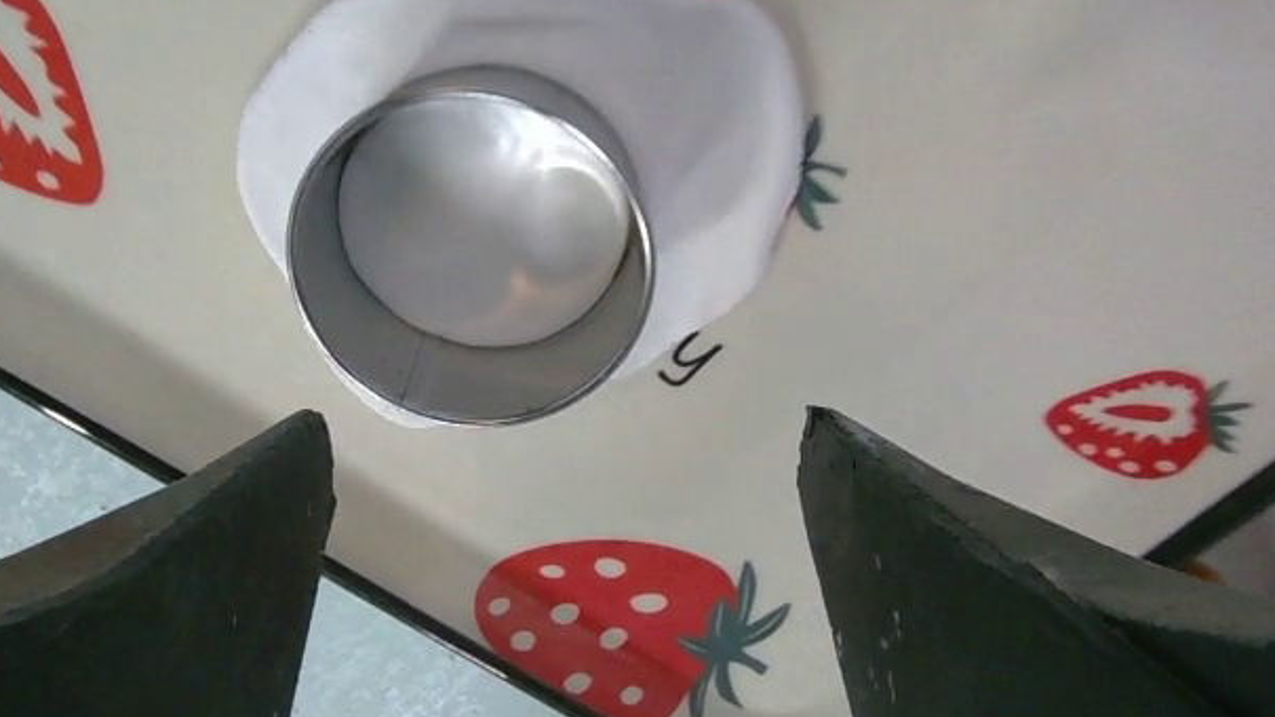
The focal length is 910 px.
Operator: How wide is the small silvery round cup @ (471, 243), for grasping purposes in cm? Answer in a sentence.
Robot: That'd be about 7.7 cm.
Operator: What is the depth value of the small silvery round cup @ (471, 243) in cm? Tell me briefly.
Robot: About 20.5 cm.
